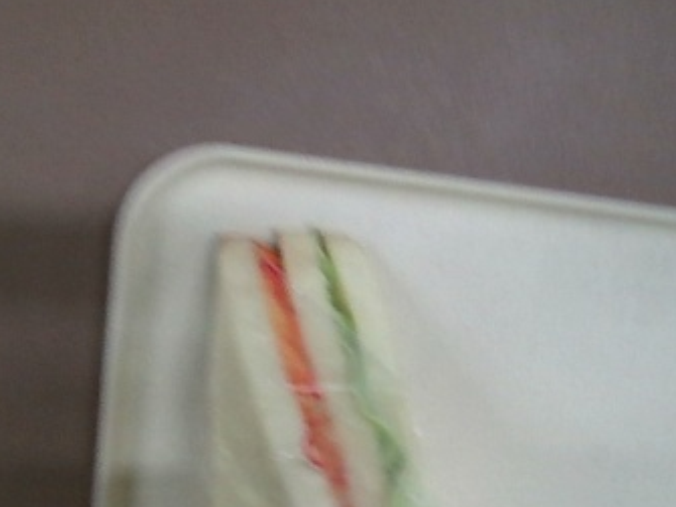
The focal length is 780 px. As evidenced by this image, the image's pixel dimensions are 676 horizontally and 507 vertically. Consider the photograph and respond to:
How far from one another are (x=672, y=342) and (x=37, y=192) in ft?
0.771

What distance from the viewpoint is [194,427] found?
0.897 ft

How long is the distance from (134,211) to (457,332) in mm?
121

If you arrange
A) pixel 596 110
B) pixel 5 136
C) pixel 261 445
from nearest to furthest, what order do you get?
pixel 261 445, pixel 5 136, pixel 596 110

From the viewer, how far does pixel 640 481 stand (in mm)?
300

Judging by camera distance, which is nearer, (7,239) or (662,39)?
(7,239)

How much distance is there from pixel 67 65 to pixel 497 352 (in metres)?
0.178

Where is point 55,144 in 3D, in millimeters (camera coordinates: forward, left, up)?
(260, 94, 36)

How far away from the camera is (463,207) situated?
28.0 cm

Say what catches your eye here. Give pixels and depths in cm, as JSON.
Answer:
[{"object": "sandwich", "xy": [331, 475], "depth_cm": 21.7}]

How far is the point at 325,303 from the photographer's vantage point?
253 mm

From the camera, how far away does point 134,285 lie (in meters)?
0.266

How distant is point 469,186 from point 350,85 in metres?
0.053

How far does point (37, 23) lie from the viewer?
0.257 metres

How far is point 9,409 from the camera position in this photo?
26.6 centimetres

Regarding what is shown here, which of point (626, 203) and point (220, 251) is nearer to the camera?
point (220, 251)

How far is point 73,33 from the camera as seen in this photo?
0.258m

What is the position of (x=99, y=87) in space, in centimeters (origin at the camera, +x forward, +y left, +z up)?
(26.1, 7.8, 5.4)
